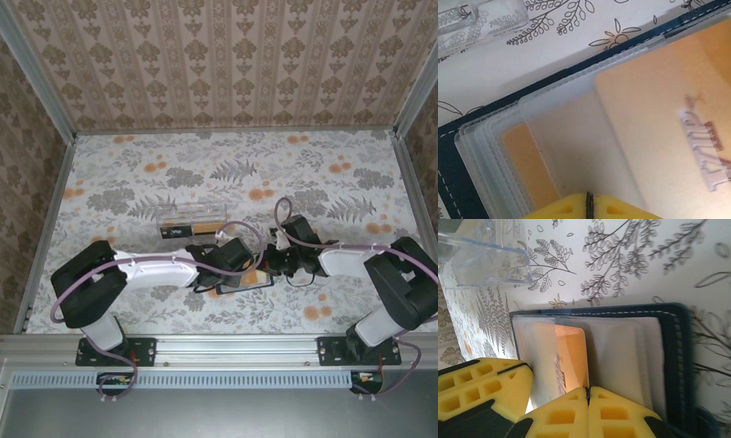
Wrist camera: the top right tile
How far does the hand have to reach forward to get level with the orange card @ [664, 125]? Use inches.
0.7 inches from the fingertips.
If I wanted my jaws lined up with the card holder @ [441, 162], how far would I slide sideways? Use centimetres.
Estimate: 5.1 centimetres to the left.
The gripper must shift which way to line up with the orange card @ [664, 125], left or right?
That's right.
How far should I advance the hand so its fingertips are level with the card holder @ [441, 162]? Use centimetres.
Roughly 1.3 centimetres.
